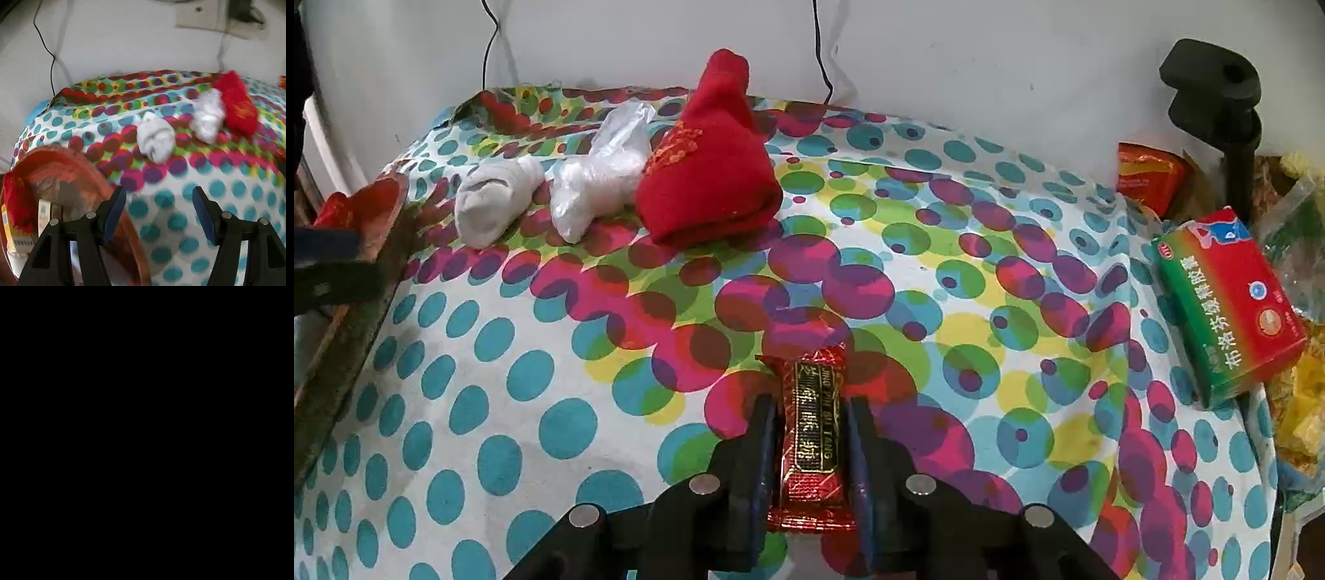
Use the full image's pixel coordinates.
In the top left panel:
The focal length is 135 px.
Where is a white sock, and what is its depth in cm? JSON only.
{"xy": [155, 138], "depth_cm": 15.7}
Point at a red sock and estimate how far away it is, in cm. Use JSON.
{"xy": [237, 105], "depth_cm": 16.6}
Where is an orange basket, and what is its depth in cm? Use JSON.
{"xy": [57, 163], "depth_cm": 17.8}
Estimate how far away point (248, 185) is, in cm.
15.6
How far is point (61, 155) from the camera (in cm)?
15.7
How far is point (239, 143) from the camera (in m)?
0.186
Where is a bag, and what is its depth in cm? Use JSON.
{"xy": [208, 119], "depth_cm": 16.7}
